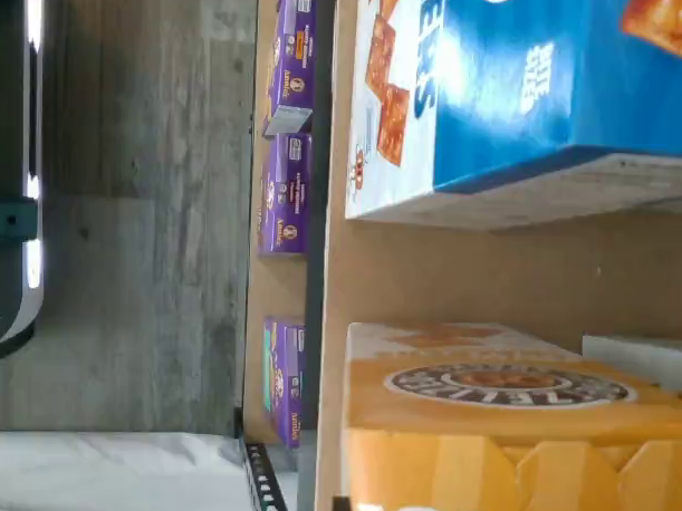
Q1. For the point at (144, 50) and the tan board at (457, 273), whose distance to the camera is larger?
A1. the point at (144, 50)

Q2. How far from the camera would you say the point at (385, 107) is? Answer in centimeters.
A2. 25.8 cm

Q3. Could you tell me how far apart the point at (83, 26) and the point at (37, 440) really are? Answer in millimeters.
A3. 592 mm

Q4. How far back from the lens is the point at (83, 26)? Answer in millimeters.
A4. 999 mm

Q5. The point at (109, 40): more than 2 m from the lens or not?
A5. no

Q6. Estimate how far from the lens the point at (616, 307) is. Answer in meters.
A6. 0.356 m

